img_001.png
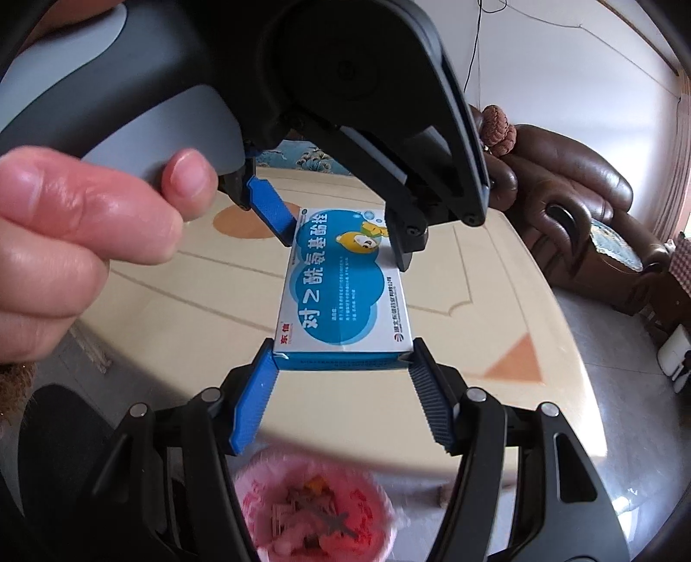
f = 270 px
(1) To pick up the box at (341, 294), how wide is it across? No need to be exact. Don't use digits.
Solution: Fifty-nine millimetres
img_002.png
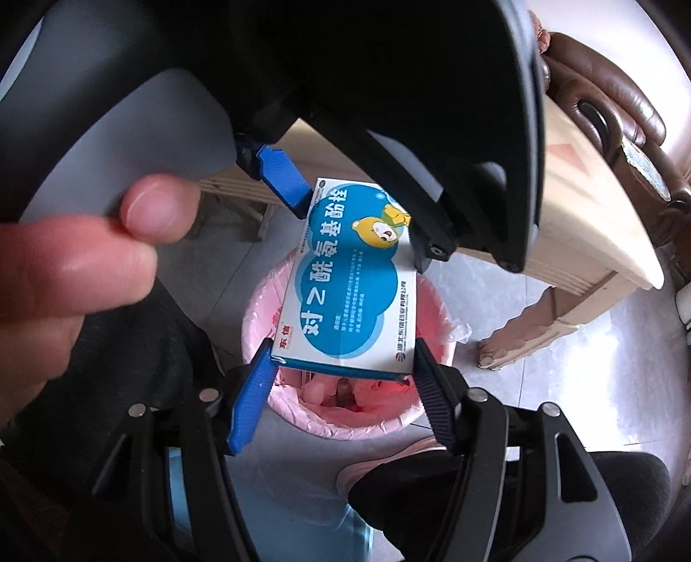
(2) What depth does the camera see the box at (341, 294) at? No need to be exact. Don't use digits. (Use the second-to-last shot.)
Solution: One hundred twenty-eight millimetres
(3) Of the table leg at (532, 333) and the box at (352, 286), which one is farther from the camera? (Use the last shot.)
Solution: The table leg
